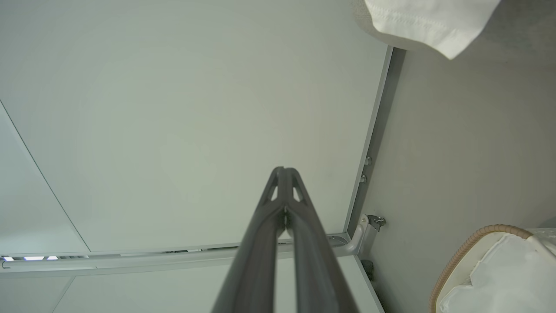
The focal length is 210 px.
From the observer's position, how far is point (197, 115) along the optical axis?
67.2cm

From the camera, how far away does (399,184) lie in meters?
0.722

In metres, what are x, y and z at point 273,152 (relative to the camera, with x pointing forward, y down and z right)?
(0.767, -0.008, -0.015)

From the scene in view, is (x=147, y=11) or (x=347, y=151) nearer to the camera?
(x=147, y=11)

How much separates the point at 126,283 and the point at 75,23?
0.851 metres

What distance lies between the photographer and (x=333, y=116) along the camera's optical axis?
72.3 cm

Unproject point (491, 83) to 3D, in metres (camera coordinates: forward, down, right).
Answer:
(0.420, -0.148, 0.442)

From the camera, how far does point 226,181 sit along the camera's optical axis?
2.627 ft

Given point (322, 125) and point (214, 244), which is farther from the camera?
point (214, 244)

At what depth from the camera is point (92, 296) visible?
712mm

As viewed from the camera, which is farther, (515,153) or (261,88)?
(261,88)

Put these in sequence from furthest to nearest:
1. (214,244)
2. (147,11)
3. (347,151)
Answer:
1. (214,244)
2. (347,151)
3. (147,11)

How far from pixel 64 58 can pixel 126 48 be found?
17.3 centimetres

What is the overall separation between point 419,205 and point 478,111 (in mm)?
311

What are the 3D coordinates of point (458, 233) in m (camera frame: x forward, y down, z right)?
(0.509, 0.192, 0.445)

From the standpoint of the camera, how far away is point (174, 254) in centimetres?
87.4

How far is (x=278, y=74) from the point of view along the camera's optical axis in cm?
64.2

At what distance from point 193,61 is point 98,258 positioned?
91.6 cm

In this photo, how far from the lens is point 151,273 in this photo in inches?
31.74

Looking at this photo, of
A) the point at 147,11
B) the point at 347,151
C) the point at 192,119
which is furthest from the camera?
the point at 347,151

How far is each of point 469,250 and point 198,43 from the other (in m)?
0.746

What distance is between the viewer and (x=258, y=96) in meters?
0.667

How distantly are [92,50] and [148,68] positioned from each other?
14.6 cm
